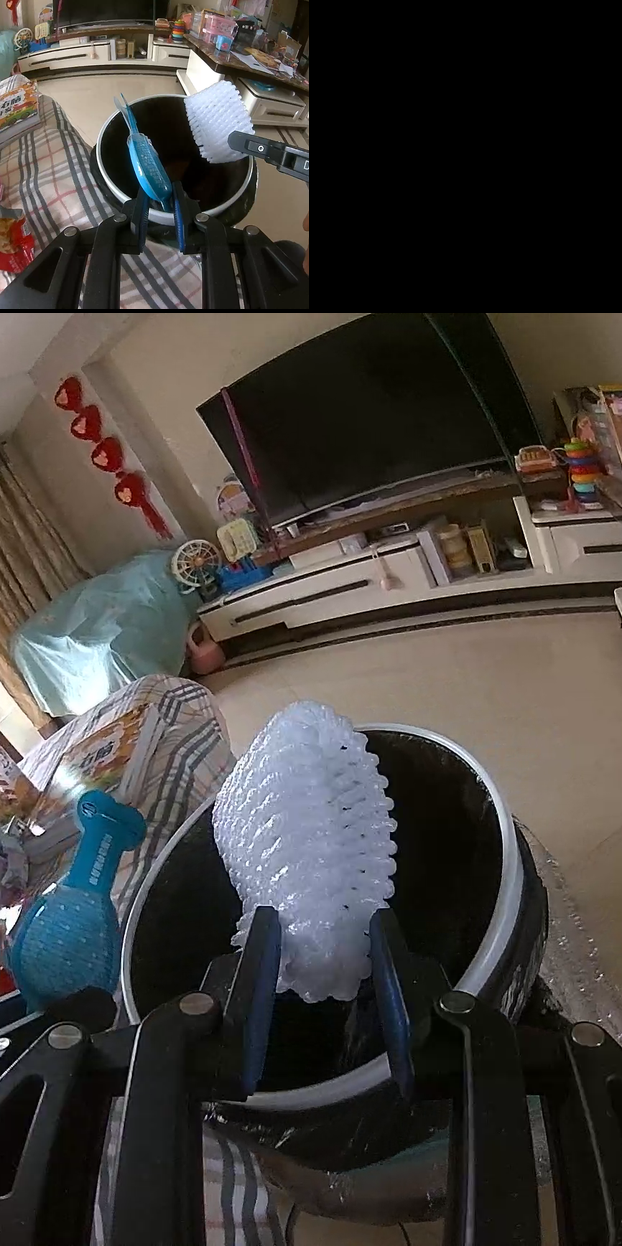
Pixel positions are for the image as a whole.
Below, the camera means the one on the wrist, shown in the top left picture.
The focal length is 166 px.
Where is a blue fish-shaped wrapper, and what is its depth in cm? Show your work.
Pixel: (147, 165)
Endpoints: (130, 160), (154, 149)
Size in the image = √((154 - 130)² + (160 - 149)²) = 26 px
Physical size ≈ 1.8 cm
Distance = focal length · physical size / size in the image = 166 · 1.8 / 26 = 11.5 cm
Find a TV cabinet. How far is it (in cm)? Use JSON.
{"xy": [104, 52], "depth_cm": 131.1}
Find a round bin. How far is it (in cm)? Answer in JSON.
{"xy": [115, 191], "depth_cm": 15.1}
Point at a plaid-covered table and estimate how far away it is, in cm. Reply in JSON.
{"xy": [50, 165], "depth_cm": 17.8}
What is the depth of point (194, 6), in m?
1.267
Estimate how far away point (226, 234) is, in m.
0.069
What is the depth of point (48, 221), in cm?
13.6
